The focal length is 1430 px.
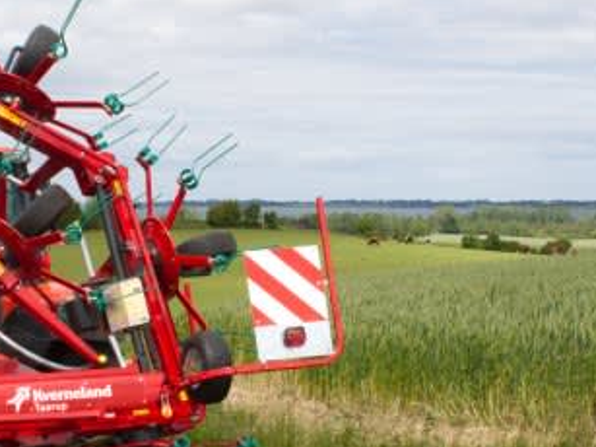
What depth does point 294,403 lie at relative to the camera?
42.9 feet

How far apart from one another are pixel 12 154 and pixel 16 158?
29 millimetres

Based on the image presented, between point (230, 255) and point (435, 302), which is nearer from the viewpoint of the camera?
point (230, 255)

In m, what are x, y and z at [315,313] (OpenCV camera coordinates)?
(0.08, 0.45, 7.09)

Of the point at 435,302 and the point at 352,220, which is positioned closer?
the point at 435,302

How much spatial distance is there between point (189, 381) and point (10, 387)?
833 millimetres

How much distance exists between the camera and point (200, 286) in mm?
38825

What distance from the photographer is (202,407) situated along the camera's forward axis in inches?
268

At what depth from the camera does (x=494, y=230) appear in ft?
253

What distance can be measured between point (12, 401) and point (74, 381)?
0.29 meters

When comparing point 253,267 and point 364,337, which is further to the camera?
point 364,337

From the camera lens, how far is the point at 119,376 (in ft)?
21.5

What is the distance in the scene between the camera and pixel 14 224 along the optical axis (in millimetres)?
7320

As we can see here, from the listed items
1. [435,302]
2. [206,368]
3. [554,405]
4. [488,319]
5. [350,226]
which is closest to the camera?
[206,368]

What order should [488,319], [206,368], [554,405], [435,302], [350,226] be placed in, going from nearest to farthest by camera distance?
[206,368] → [554,405] → [488,319] → [435,302] → [350,226]

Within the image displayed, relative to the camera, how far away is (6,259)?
24.2ft

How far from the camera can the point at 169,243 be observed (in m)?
7.06

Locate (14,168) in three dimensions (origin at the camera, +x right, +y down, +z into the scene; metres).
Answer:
(-1.58, -0.31, 7.87)

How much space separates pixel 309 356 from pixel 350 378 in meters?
6.77

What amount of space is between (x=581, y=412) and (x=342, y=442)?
2190mm

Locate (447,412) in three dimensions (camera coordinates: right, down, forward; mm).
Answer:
(1221, 1554, 11822)

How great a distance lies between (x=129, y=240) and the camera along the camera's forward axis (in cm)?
693

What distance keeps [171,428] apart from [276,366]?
584 mm
